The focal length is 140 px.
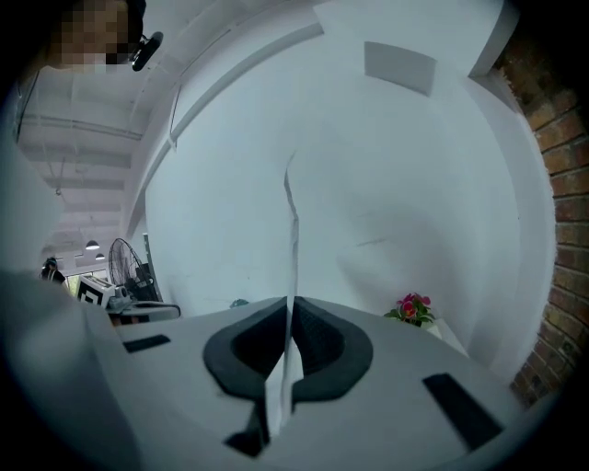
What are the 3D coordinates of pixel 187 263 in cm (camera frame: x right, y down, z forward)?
(-69.9, 20.5, 76.4)

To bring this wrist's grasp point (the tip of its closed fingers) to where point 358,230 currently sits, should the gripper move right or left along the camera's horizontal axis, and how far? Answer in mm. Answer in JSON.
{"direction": "right", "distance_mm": 191}

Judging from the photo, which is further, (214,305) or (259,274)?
(214,305)

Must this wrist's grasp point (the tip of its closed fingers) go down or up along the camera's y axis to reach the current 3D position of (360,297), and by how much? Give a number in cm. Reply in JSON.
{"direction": "down", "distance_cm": 14.9}

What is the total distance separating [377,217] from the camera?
0.357 m

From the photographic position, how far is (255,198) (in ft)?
1.688

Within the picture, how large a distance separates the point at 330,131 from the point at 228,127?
527 millimetres

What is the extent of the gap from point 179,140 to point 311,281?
139.7cm

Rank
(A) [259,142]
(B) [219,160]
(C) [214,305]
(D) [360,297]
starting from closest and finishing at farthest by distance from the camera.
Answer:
(D) [360,297] < (A) [259,142] < (B) [219,160] < (C) [214,305]

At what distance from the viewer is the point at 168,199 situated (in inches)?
33.94

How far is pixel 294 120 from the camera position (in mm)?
435

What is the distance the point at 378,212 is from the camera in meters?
0.355

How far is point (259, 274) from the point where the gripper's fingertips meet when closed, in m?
0.455

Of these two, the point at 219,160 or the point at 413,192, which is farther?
the point at 219,160

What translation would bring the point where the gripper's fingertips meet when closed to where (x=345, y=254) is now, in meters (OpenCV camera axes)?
(0.159, 0.013, 0.291)

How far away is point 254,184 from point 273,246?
0.250 m

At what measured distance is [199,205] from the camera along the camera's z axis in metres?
0.671

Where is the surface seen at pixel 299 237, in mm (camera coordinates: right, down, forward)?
(16, 19, 451)

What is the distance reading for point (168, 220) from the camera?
0.866m

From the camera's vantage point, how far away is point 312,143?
0.416m

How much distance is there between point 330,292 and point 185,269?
93.1cm

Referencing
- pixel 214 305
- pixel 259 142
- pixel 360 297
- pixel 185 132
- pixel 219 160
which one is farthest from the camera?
pixel 185 132

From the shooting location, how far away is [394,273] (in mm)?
343

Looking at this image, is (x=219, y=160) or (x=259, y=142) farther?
(x=219, y=160)

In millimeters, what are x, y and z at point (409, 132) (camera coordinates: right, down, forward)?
(346, -303, 294)

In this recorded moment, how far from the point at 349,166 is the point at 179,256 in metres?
1.121

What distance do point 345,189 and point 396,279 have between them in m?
0.302
